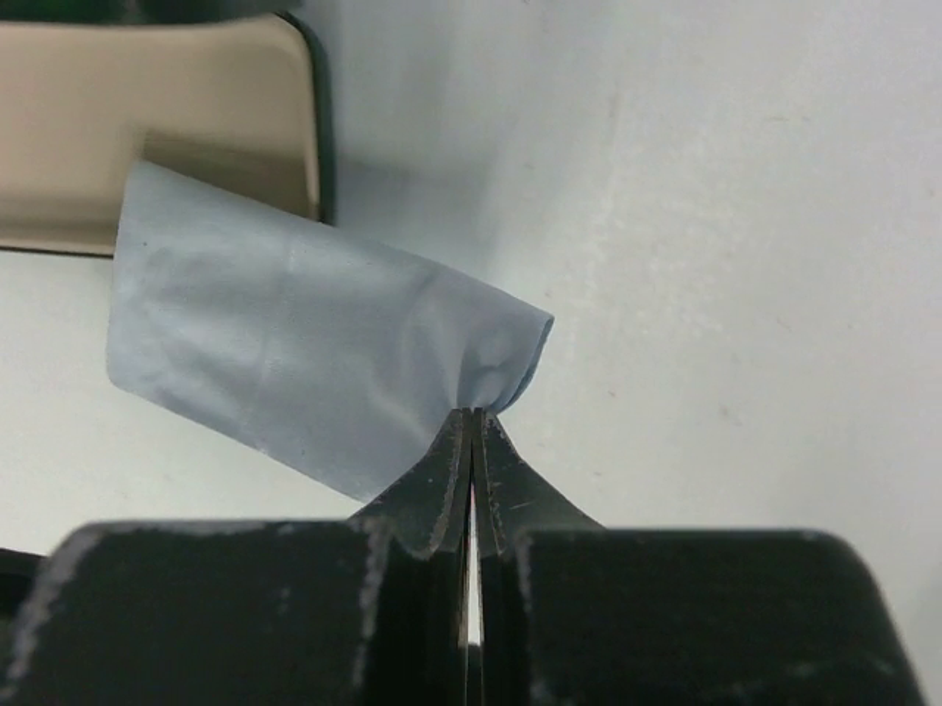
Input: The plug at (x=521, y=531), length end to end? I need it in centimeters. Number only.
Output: Not visible
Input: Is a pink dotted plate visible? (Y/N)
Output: N
Input: Point to the cloth, then give the depth in centimeters.
Output: (x=280, y=353), 15.0 centimeters
